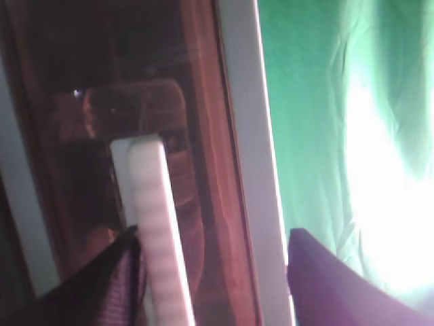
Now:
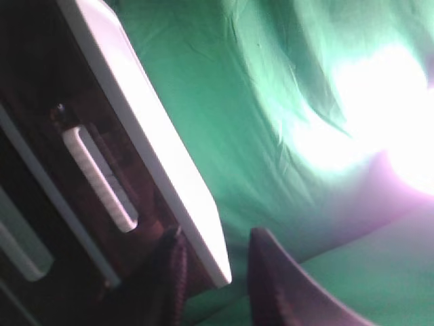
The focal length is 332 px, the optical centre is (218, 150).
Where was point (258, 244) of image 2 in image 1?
on the gripper
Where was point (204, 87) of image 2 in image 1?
[280, 122]
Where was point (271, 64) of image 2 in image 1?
[372, 116]
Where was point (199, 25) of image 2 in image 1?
[302, 38]
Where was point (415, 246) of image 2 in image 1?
out of view
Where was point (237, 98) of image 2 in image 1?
[319, 147]
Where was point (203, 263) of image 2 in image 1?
out of view
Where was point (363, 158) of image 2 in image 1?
out of view
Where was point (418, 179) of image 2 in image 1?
out of view
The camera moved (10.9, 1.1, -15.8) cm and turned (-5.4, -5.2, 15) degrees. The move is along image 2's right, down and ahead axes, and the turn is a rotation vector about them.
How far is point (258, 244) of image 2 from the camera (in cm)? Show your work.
In image 1: it moves with the camera, so can't triangulate
Depth by eye ≈ 9.9 cm
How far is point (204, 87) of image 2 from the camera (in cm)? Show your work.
In image 1: (280, 122)
Lens distortion: small
Corrected for the turn = (280, 122) rotated by (5.4, 5.2, -15) degrees = (299, 70)
Disparity in x = 299 − 204 = 95 px
Pixels from centre = 299 − 218 = 81 px
Depth = (focal length × move right − pixels from centre × move ahead) / disparity = (332 × 10.9 − 81 × (-15.8)) / 95 = (3618.8 − (-1279.8)) / 95 = 4898.6 / 95 = 51.6 cm
